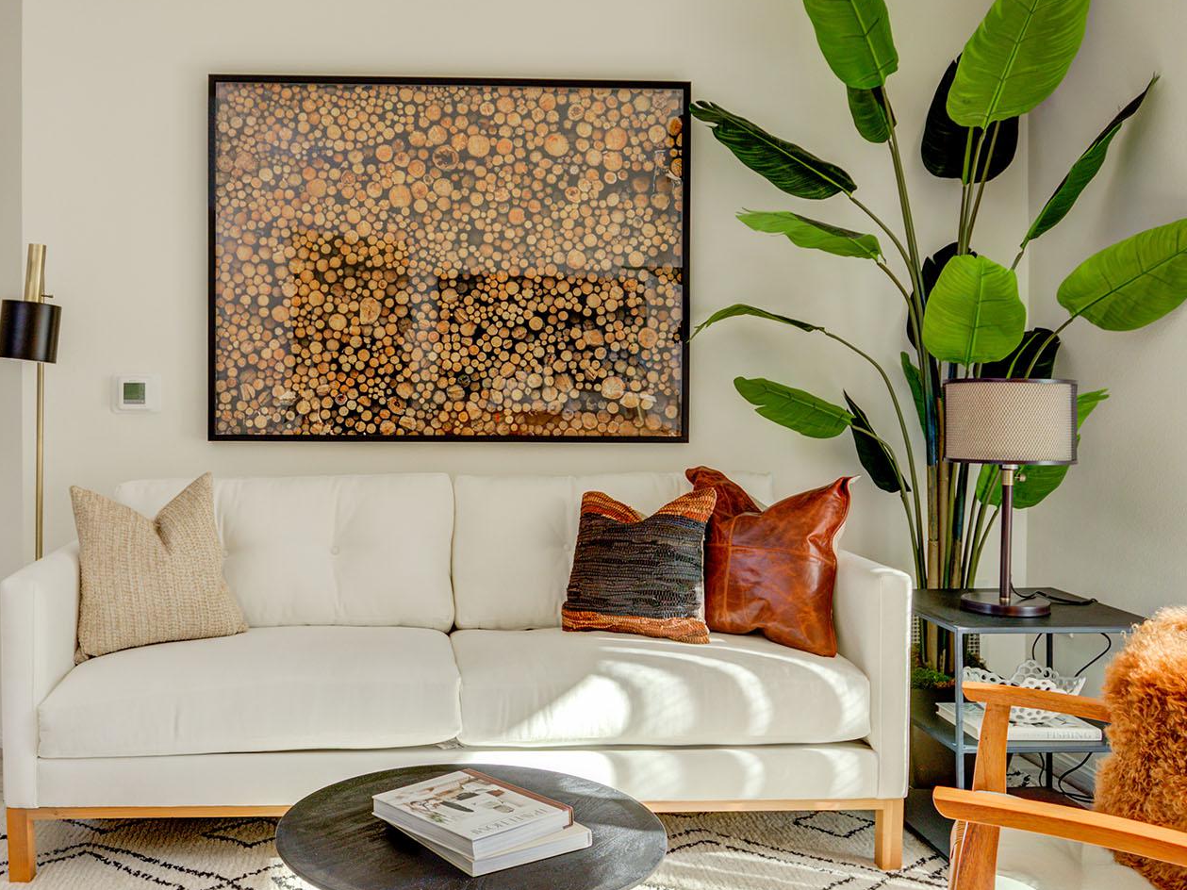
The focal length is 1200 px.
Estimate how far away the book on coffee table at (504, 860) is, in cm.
183.4
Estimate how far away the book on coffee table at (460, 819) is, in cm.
189.5
